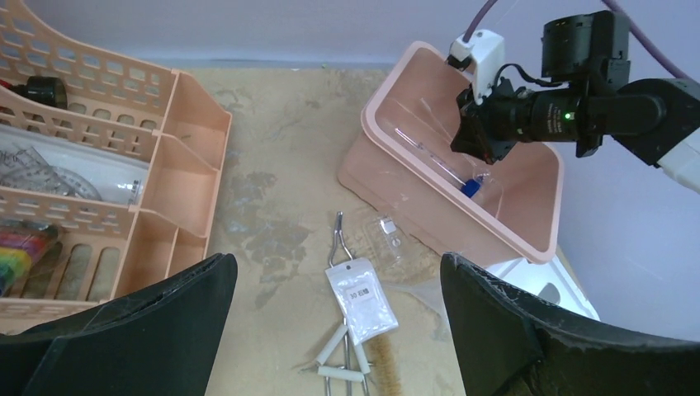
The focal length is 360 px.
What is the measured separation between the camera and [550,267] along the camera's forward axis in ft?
2.016

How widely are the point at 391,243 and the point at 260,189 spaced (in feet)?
0.642

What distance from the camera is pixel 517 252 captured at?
41.7 centimetres

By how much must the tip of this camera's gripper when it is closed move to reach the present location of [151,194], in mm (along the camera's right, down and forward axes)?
(-191, -32, 196)

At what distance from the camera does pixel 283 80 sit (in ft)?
1.793

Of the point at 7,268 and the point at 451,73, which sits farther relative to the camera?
the point at 451,73

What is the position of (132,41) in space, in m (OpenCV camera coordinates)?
(-0.281, -0.201, 0.442)

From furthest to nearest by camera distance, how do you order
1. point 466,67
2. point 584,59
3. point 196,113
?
1. point 196,113
2. point 466,67
3. point 584,59

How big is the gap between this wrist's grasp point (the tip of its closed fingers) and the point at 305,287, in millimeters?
294

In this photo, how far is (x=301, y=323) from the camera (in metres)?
0.408

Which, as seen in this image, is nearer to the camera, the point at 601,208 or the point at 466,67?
the point at 466,67

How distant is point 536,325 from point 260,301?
0.364 m

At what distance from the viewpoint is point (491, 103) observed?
1.371 ft

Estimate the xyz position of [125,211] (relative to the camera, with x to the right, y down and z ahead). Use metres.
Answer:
(-0.197, 0.009, 0.302)

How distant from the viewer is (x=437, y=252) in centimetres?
53.3

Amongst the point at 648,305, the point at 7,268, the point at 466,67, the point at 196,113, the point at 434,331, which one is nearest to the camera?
the point at 7,268

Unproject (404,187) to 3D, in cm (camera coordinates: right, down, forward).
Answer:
(6.0, -1.7, 43.2)

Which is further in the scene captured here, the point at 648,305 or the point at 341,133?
the point at 648,305

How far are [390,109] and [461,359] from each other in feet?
1.654

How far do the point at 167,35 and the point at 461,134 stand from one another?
40.9 centimetres

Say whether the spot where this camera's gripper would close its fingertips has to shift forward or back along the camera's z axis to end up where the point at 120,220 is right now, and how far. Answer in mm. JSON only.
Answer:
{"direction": "forward", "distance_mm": 171}

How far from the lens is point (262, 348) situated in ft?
1.240

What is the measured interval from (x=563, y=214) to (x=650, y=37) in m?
0.317

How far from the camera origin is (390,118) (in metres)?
0.593

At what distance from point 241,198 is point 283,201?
53 mm

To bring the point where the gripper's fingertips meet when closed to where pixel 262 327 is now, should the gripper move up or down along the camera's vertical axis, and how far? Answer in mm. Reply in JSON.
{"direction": "down", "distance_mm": 114}

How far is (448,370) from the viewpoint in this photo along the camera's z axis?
1.526ft
